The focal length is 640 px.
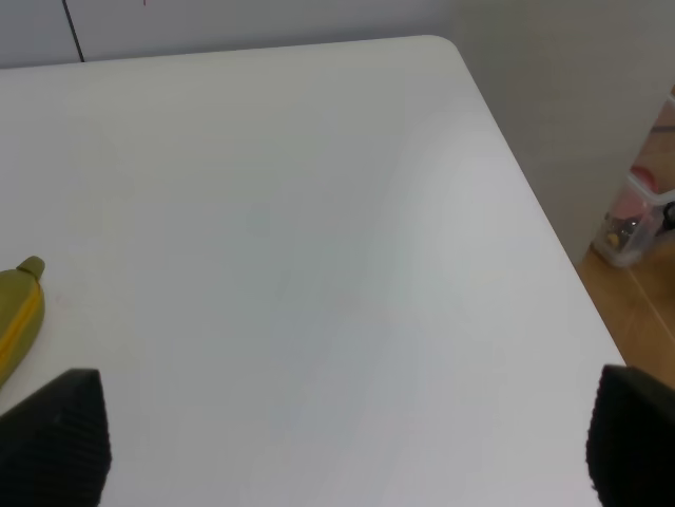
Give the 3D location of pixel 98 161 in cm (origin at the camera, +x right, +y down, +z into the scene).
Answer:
(-21.6, -8.3, 58.0)

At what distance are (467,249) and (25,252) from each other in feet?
1.15

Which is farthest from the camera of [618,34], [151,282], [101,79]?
[618,34]

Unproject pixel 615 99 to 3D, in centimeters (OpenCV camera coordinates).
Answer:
(40.5, -22.7, 95.3)

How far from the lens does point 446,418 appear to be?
427mm

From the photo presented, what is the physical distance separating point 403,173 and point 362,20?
0.830ft

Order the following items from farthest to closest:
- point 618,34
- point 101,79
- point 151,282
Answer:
point 618,34 > point 101,79 > point 151,282

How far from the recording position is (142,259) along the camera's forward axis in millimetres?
507

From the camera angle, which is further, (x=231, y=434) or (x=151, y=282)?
(x=151, y=282)

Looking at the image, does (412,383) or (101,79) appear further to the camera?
(101,79)

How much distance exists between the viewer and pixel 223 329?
1.533 ft

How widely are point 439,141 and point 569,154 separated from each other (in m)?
0.49

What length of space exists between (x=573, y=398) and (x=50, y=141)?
49.4 centimetres

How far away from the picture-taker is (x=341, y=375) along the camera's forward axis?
44.6cm

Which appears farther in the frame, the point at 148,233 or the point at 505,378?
the point at 148,233

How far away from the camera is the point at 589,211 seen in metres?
1.16

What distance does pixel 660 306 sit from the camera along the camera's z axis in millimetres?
1297

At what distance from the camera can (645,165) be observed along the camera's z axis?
4.278 feet

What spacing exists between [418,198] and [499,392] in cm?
19.2

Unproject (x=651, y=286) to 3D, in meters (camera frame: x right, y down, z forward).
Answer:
(0.639, 0.067, 1.331)

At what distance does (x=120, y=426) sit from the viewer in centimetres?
41.7

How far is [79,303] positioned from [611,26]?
0.74m

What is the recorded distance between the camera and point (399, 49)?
717mm
